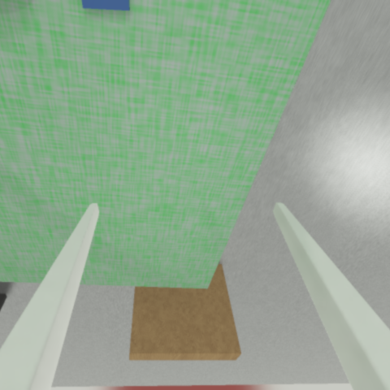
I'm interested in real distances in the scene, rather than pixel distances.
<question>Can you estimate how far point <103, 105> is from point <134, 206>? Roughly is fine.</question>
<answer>194mm</answer>
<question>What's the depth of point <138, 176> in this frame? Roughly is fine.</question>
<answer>423mm</answer>
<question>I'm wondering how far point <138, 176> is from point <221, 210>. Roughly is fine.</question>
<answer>176mm</answer>
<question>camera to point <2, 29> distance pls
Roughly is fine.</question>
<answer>269mm</answer>
